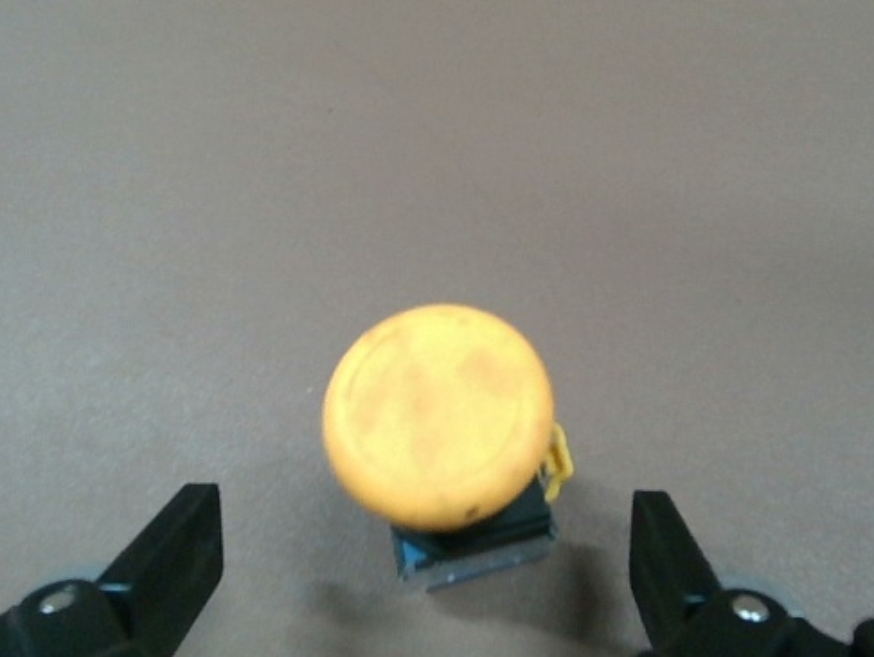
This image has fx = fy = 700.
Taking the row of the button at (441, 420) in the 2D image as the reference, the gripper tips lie below it.
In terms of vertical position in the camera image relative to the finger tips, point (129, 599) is further down.
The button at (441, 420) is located 6.8 centimeters from the end effector's fingertips.
